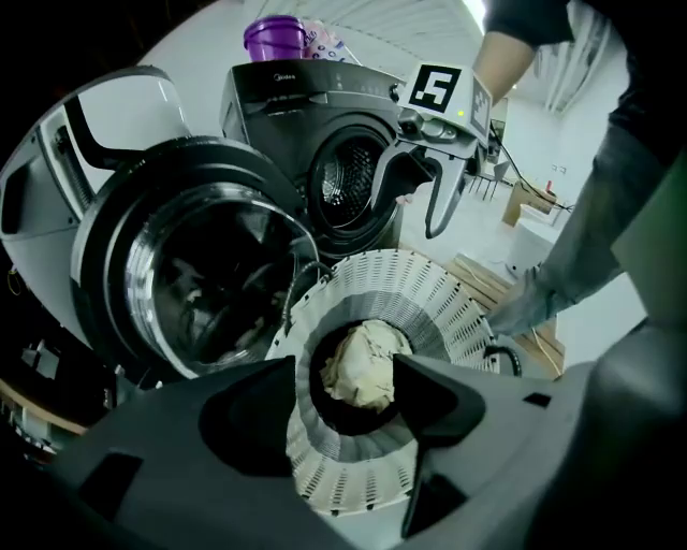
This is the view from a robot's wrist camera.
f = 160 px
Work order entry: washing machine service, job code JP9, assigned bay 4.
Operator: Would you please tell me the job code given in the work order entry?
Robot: The job code is JP9.
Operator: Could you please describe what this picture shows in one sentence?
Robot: A wide-angle view from a gripper shows a pale basket with cream cloth inside, two front-loading washing machines, a purple bucket, and a person's arm near another gripper with a black-and-white marker.
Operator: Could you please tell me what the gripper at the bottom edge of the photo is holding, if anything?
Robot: Nothing that can be seen.
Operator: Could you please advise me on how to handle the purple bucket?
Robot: Grip it firmly by the rim or sides and keep it upright while lifting it down.
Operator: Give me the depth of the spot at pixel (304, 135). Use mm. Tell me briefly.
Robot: Estimated at 300 millimetres.
